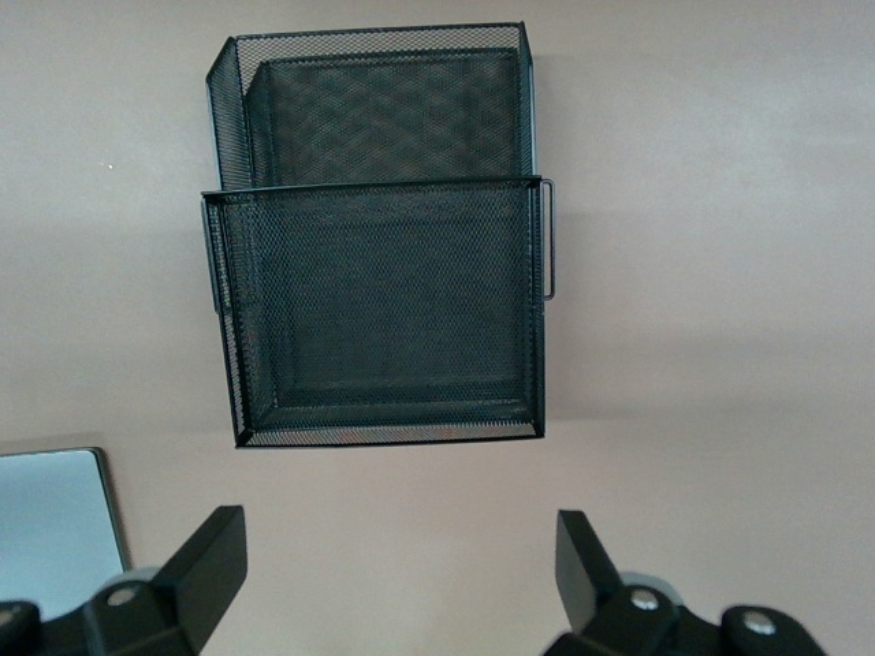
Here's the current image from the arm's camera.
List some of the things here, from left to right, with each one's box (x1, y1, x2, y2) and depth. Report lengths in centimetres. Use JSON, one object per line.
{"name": "black mesh metal basket", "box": [204, 176, 552, 447], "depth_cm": 54.2}
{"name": "black mesh metal basket", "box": [206, 23, 536, 190], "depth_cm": 50.8}

